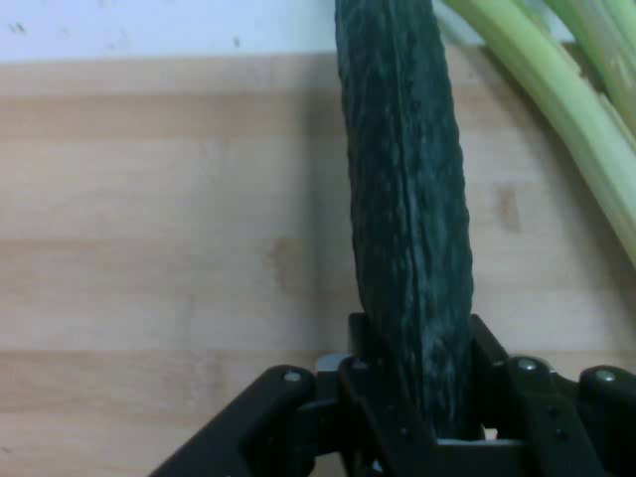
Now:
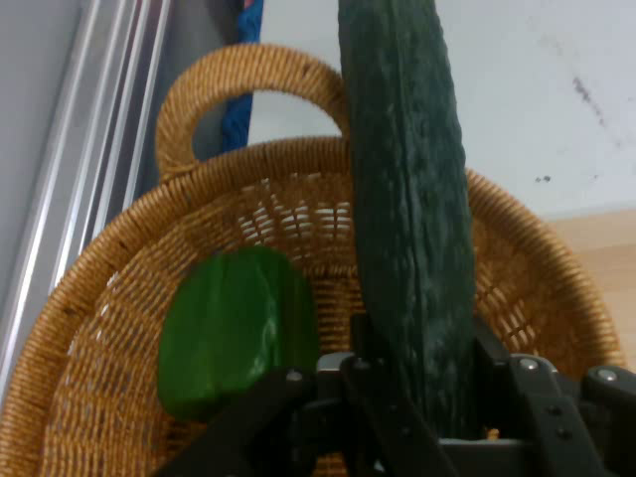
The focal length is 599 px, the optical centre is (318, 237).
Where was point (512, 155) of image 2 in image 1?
out of view
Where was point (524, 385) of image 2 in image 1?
on the gripper
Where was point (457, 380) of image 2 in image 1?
moved
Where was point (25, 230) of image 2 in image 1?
out of view
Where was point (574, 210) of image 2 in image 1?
[14, 56]
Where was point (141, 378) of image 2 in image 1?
out of view
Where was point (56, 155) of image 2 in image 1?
out of view
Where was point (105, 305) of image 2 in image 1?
out of view
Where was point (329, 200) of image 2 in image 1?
out of view
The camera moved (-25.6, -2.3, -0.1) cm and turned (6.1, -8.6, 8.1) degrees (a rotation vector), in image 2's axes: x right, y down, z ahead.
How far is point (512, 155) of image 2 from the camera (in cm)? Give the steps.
In image 1: out of view, so can't triangulate
Estimated depth ≈ 35.8 cm
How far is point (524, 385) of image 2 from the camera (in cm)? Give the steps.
In image 1: it moves with the camera, so can't triangulate
Estimated depth ≈ 12.6 cm
